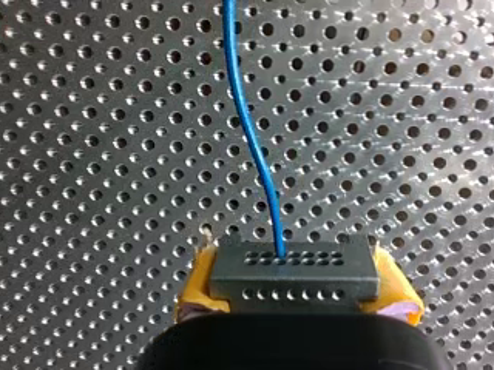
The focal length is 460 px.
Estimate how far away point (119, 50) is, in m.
0.310
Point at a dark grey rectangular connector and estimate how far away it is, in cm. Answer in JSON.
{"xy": [318, 281], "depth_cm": 11.3}
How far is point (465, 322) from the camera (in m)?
0.352
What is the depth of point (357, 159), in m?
0.317
